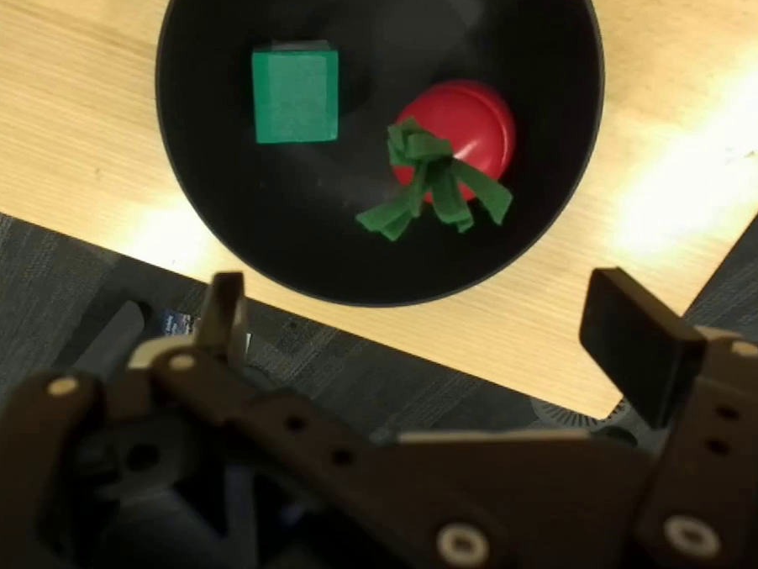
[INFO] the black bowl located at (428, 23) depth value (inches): 11.0
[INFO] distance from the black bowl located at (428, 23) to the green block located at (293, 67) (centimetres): 6.5
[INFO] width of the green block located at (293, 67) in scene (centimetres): 3.7
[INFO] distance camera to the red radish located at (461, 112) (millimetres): 251
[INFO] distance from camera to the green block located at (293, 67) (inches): 10.5
